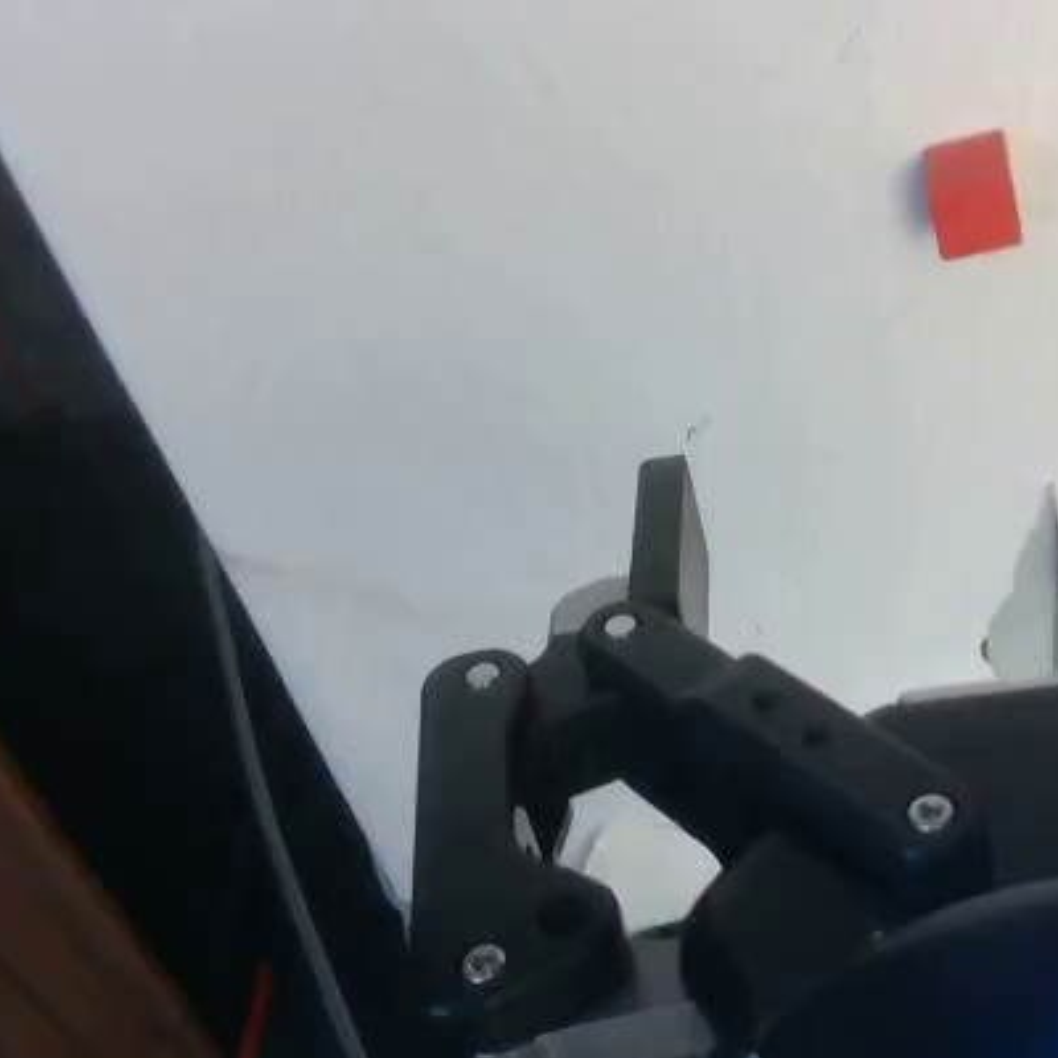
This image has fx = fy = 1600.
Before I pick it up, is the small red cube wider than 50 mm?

No.

